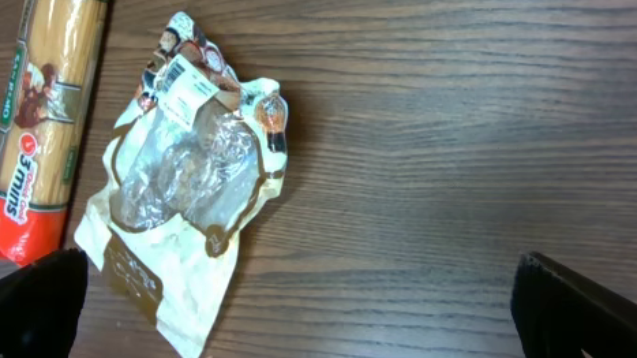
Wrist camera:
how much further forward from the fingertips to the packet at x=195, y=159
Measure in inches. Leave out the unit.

7.5

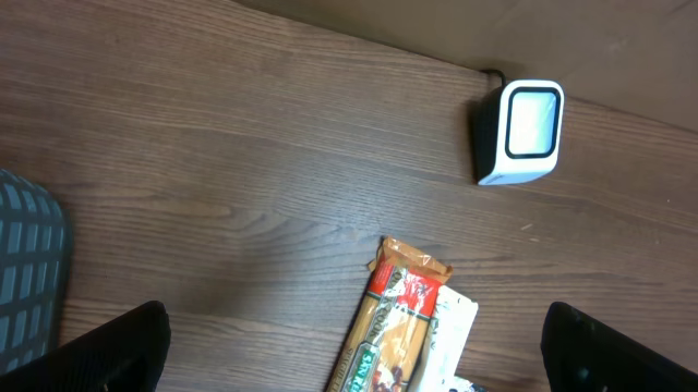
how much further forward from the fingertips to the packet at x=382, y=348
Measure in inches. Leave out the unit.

8.4

